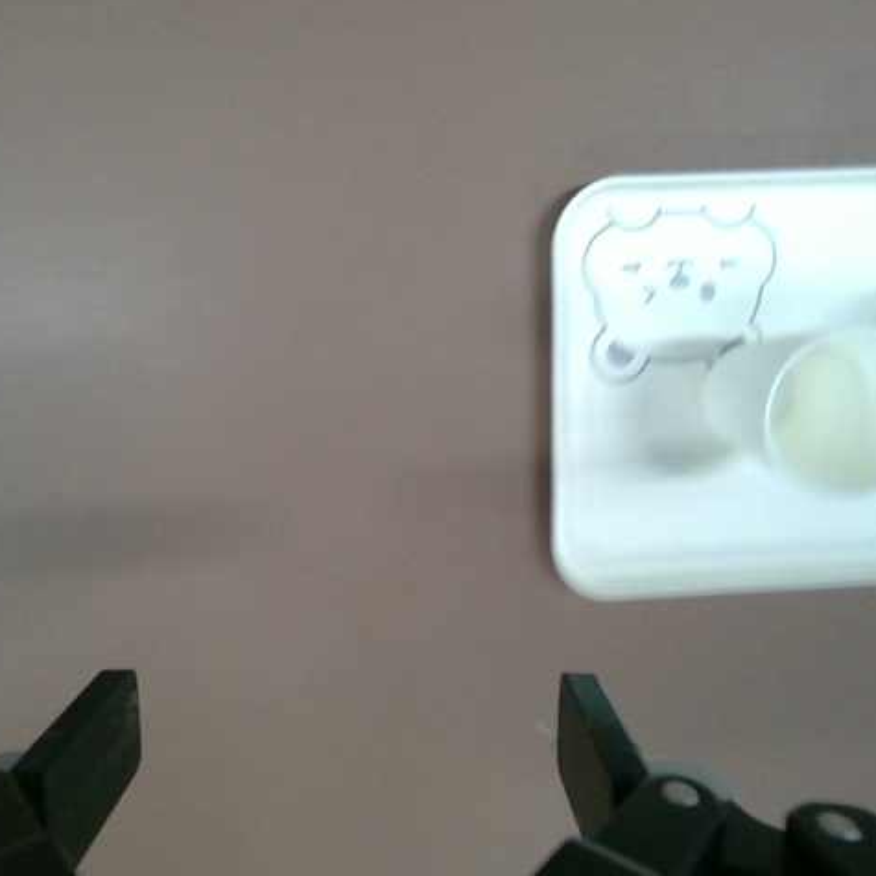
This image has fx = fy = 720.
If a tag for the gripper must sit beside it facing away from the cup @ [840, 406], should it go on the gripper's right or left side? left
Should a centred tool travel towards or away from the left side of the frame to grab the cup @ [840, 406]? away from
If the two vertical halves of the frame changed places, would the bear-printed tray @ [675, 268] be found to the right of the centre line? no
